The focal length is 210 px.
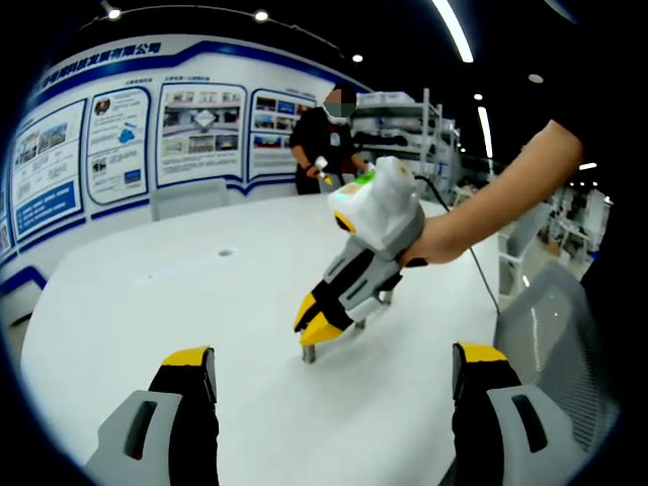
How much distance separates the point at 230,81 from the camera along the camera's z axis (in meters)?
1.560

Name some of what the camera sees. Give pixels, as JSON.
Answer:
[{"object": "grey mesh chair", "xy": [557, 334]}]

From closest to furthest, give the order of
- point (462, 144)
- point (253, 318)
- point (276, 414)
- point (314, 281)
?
point (276, 414), point (253, 318), point (314, 281), point (462, 144)

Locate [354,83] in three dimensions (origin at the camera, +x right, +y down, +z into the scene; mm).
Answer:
(414, -2739, 2789)

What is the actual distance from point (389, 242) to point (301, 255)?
0.375m

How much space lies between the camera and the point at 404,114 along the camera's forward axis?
2314mm

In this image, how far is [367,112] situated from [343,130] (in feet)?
5.246

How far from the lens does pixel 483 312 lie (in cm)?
33.2

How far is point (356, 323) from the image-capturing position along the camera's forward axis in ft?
1.014

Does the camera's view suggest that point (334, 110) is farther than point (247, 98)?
No

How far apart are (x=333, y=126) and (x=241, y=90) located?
51.25 inches

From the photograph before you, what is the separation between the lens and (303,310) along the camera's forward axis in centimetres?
23.8

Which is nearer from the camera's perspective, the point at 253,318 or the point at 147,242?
the point at 253,318

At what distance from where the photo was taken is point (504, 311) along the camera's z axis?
30.6 cm

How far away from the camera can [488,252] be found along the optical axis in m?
0.632

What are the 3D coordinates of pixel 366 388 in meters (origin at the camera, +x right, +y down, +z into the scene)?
(0.042, 0.164, 0.210)

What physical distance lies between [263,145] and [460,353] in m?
2.574

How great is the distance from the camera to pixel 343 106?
4.190 ft
